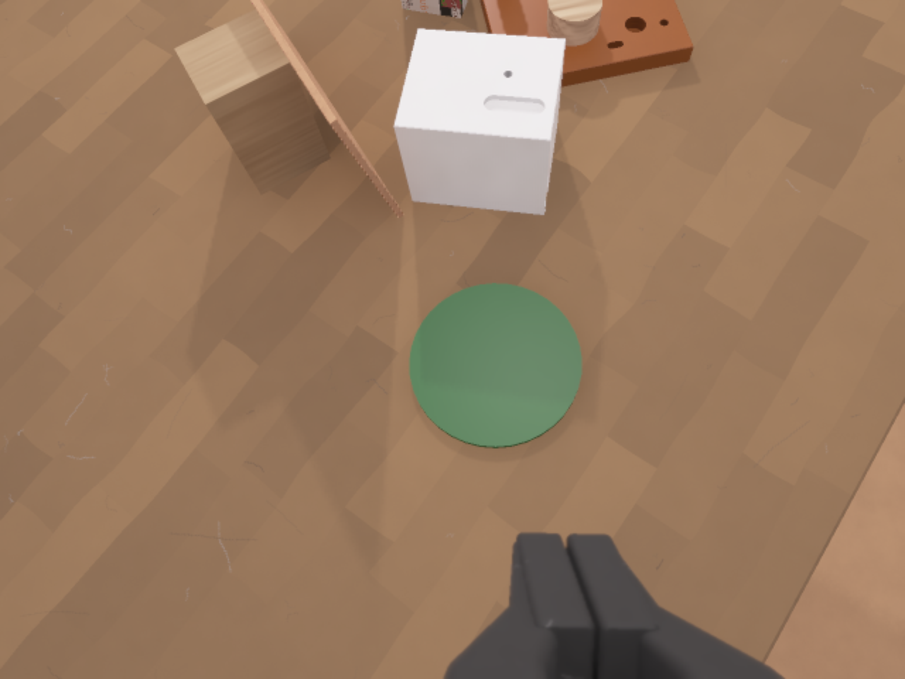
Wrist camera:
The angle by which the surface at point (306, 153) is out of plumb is 0°.
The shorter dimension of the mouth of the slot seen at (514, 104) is 1.0 cm.
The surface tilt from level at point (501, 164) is 90°.
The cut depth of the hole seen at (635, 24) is 0.9 cm.
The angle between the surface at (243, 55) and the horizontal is 0°.
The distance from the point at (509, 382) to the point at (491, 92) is 15.4 cm.
